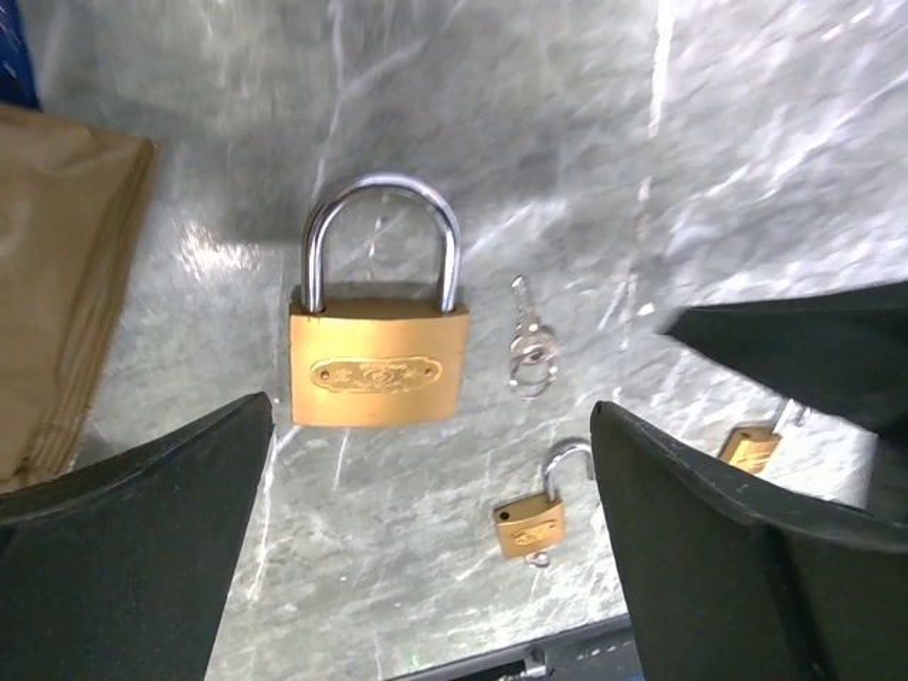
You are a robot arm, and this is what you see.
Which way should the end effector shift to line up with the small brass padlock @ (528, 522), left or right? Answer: right
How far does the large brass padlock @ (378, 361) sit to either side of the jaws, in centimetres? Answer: 2.2 to the left
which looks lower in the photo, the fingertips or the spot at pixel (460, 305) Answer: The fingertips.
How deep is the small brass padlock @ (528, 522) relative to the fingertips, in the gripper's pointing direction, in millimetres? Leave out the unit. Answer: 32
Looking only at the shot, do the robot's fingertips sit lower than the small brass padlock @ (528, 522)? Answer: Nope.
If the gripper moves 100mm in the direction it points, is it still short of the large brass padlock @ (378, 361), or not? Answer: Nope.
